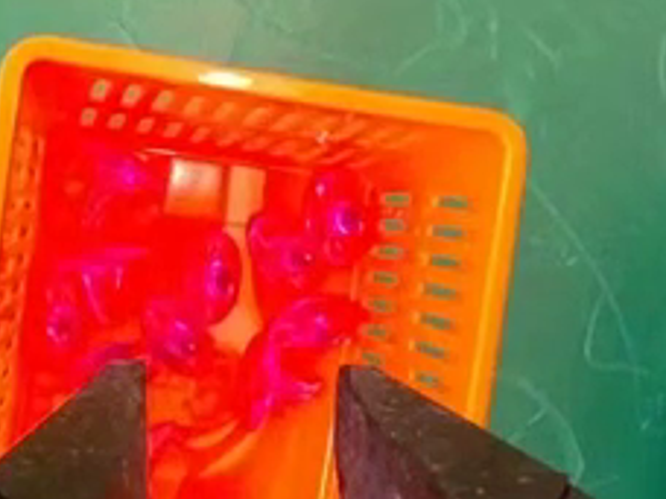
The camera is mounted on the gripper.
- straight-line distance the spot at column 232, row 237 to the spot at column 13, row 325 (millimetres): 63
- straight-line distance the spot at column 243, row 18 to the spot at column 293, row 445 (millimetres): 115
- straight-line distance the spot at column 205, row 409 to the spot at column 16, row 185 (millimetres): 89
